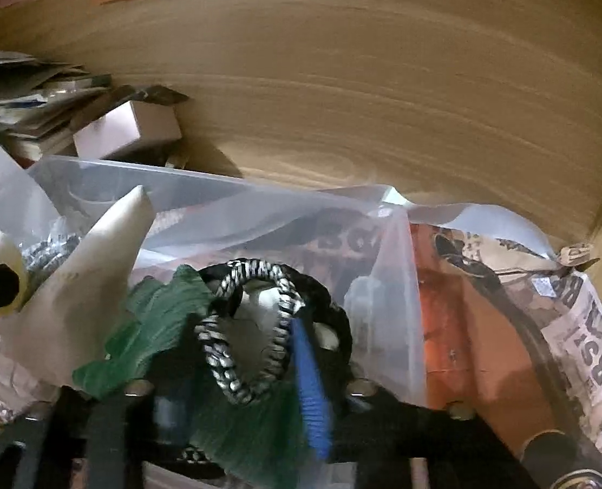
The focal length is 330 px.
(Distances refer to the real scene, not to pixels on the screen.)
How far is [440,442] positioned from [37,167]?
271 mm

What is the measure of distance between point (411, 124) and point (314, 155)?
0.291ft

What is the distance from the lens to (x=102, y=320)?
0.442 ft

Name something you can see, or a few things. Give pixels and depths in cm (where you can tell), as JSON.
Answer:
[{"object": "green cloth", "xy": [153, 324], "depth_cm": 13.1}, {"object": "black-and-white braided ring", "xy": [250, 330]}, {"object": "clear plastic bin", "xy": [397, 265]}]

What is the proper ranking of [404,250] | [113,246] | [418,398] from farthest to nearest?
[404,250] → [113,246] → [418,398]

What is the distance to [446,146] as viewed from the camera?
0.828 ft

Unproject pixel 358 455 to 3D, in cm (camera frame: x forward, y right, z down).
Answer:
(6.3, 1.5, 4.7)

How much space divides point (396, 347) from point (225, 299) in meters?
0.079

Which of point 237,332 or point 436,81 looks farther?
point 436,81

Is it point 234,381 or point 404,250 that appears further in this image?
point 404,250

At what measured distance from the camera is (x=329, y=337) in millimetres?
155

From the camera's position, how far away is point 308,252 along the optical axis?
0.767 ft

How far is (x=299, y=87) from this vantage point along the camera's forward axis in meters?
0.250

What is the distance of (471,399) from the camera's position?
0.570ft

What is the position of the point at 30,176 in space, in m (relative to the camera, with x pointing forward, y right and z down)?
(0.184, -0.199, -0.052)

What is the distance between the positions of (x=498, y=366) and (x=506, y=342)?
0.026 m

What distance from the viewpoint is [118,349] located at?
0.130m

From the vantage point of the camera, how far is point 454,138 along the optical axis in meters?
0.247
